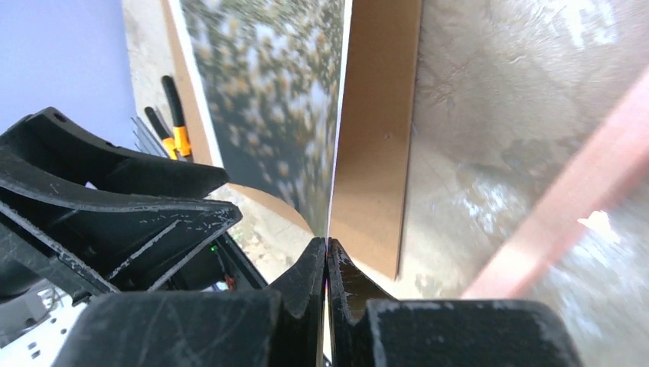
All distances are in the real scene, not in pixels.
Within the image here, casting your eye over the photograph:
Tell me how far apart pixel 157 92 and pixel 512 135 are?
1.448ft

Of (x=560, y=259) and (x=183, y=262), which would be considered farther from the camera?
(x=183, y=262)

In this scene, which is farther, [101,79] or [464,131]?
[101,79]

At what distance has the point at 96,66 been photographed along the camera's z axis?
47.1 centimetres

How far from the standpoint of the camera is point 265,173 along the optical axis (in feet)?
0.983

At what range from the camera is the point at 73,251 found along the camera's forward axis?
16.9 centimetres

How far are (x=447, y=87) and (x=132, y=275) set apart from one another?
0.204 metres

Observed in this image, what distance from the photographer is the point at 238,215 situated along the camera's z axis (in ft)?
0.688

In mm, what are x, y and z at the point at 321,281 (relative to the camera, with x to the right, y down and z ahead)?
(-3, 26, 93)

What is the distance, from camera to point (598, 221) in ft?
0.441

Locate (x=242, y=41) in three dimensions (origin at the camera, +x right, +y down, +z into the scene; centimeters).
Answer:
(-6.9, -11.5, 25.9)

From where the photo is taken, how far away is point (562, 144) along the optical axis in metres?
0.135

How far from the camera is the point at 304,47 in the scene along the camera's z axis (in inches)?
8.52

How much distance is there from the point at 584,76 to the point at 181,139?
39.9 centimetres

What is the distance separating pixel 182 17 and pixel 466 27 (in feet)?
0.927

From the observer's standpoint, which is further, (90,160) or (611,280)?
(90,160)

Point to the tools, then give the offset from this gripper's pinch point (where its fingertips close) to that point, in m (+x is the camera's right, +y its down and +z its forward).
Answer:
(177,122), offset (-0.182, -0.105, 0.251)

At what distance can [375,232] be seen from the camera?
229mm
